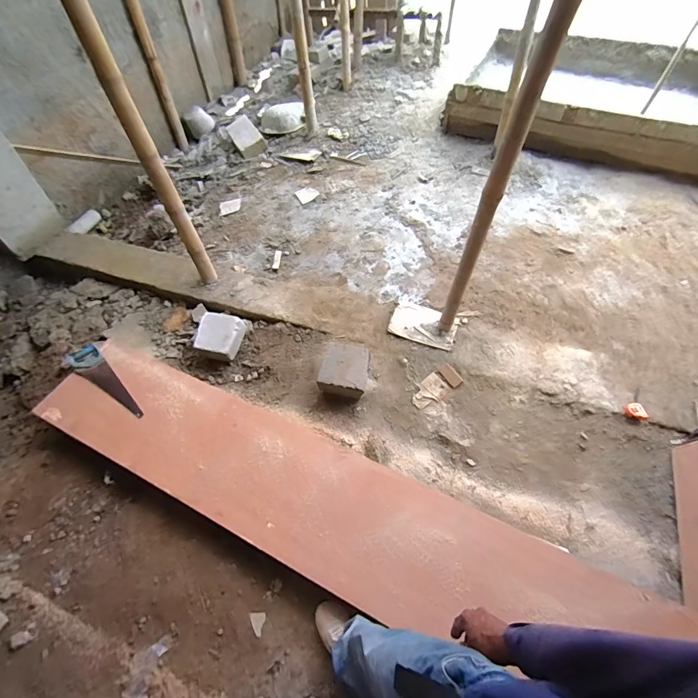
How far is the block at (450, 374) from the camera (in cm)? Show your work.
Edges: (441, 365), (459, 387)
True span ≈ 12.2 cm
Apparent span = √((459 - 441)² + (387 - 365)²) = 28 px
Focal length ≈ 380 px
Distance = focal length × true span / apparent span = 380 × 12.2 / 28 = 165.6 cm
